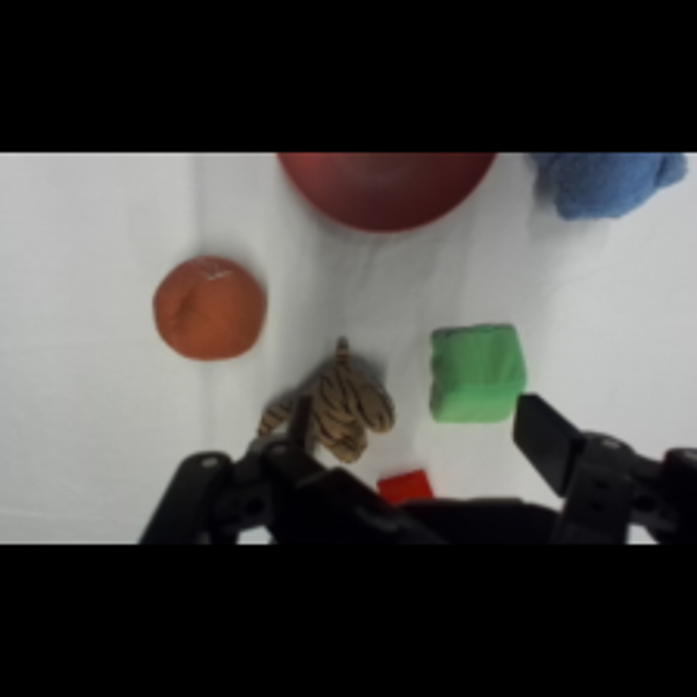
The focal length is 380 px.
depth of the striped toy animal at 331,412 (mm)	348
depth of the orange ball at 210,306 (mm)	307
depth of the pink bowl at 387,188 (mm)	337
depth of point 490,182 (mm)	344
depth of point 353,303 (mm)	376
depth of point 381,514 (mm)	76
